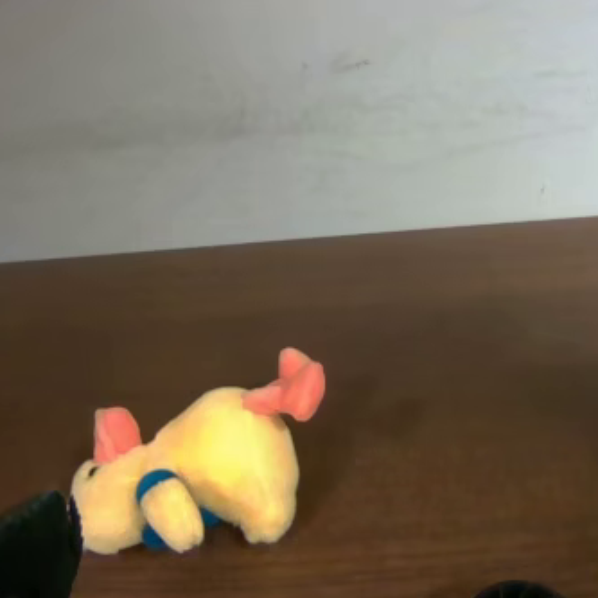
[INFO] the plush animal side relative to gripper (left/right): left
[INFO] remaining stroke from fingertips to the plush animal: 14.9 centimeters
